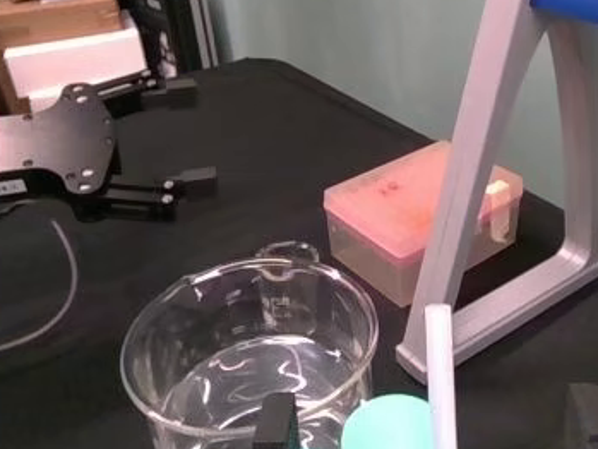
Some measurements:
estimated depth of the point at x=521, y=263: 18.3 inches.
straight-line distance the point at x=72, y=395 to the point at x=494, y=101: 11.4 inches.
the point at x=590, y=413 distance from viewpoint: 6.2 inches.
